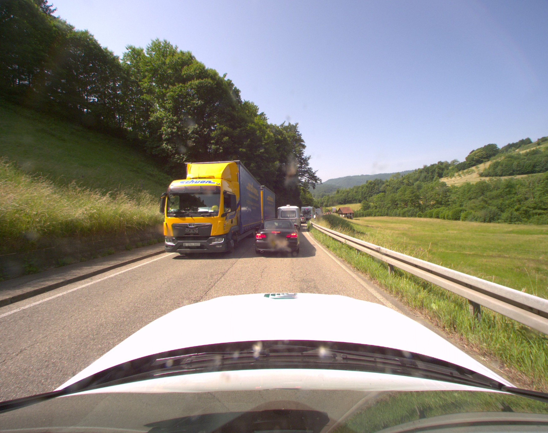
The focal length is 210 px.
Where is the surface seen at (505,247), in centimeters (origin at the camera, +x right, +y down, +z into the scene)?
(3739, 528, 3366)

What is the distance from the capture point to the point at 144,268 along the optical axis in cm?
619

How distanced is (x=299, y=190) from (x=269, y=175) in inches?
1271

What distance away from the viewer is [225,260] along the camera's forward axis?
707 cm

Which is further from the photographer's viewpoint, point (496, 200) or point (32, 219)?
point (496, 200)

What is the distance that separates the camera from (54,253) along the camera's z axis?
616 centimetres

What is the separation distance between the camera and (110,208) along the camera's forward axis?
8696 mm

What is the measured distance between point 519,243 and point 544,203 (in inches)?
2333

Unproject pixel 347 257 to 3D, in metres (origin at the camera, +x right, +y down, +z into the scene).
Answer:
(2.19, 1.31, 6.47)

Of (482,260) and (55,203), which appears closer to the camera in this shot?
(55,203)

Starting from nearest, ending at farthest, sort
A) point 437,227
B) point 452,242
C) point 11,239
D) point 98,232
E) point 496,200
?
point 11,239, point 98,232, point 452,242, point 437,227, point 496,200

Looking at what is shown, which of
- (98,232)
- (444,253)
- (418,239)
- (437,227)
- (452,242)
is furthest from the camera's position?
(437,227)

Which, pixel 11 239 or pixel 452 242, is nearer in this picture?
pixel 11 239

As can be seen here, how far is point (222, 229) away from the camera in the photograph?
25.2 feet

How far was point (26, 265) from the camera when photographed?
5.43 meters

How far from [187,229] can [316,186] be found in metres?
68.1

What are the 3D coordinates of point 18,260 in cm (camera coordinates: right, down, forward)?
(-669, 114, 528)

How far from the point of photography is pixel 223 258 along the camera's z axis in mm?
7280

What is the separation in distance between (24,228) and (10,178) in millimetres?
6725

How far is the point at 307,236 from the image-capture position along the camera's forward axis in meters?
13.6

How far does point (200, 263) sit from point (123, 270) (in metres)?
2.09

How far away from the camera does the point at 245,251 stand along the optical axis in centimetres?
860

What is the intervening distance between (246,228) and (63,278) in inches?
261
